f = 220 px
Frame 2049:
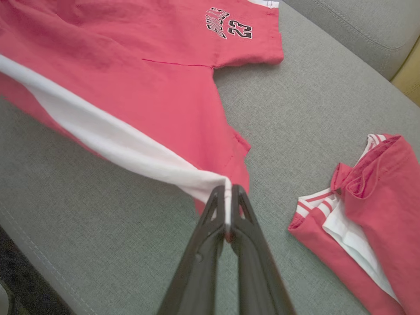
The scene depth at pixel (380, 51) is 43 centimetres.
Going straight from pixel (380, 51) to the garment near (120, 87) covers 52 centimetres.
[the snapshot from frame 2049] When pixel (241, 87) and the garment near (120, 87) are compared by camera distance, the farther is pixel (241, 87).
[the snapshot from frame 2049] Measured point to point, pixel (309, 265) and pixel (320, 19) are 50 centimetres apart.
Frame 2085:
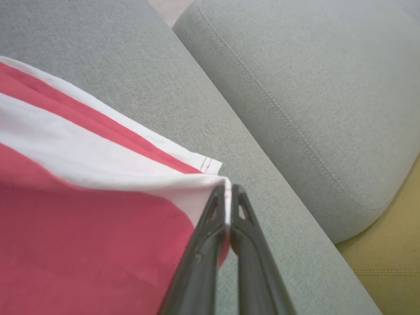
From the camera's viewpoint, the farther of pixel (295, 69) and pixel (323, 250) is pixel (295, 69).
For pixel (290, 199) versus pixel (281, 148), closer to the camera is pixel (290, 199).
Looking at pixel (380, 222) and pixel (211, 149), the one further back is pixel (380, 222).
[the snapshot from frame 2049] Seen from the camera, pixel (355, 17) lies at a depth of 43 centimetres.
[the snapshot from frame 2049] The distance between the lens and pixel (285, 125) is 24 centimetres.
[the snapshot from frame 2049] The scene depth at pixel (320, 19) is 46 centimetres.
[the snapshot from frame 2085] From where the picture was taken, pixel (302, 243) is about 22 centimetres away.
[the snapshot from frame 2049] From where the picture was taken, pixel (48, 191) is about 20 centimetres away.
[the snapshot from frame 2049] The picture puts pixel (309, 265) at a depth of 19 centimetres.
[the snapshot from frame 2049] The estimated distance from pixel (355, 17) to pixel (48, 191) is 60 centimetres.
